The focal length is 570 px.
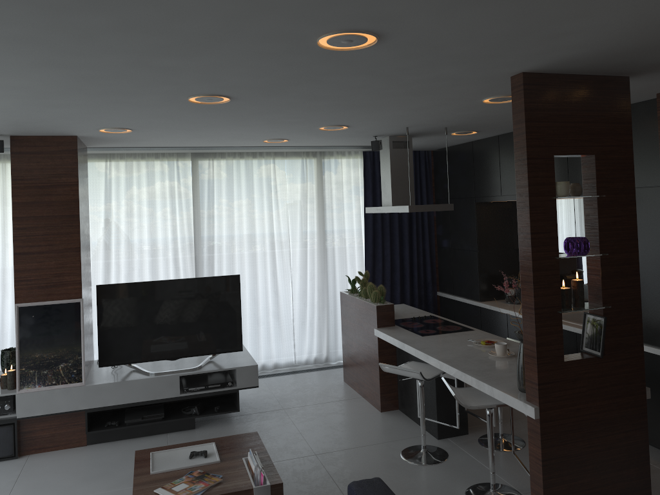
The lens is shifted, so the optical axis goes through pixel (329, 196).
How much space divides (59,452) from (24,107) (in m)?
2.83

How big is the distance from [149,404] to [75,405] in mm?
758

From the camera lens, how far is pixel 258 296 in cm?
661

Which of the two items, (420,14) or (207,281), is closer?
(420,14)

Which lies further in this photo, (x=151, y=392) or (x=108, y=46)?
(x=151, y=392)

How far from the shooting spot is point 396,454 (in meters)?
4.27

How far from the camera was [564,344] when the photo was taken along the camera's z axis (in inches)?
198

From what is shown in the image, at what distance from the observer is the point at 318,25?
2.16 meters

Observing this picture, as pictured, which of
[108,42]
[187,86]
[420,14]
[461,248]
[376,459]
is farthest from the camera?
[461,248]

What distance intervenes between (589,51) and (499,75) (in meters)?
0.53

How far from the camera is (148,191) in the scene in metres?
6.29

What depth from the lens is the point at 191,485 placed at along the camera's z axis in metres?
3.17

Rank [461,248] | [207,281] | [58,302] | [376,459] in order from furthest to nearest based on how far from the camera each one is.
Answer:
[461,248], [207,281], [58,302], [376,459]

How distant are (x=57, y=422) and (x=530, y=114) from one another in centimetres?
428

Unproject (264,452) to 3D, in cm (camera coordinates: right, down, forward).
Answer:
(-41, 161, 358)

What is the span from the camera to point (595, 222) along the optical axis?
3.21 m

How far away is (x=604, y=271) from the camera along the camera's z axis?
318cm

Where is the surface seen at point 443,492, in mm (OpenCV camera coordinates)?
(733, 1908, 3668)

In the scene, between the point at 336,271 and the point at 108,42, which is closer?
the point at 108,42

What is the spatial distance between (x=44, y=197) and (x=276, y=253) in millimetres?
2778

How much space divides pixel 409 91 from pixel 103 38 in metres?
1.85

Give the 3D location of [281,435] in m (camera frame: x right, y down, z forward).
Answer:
(-0.40, 1.98, 4.72)

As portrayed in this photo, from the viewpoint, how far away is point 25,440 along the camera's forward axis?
4530 millimetres
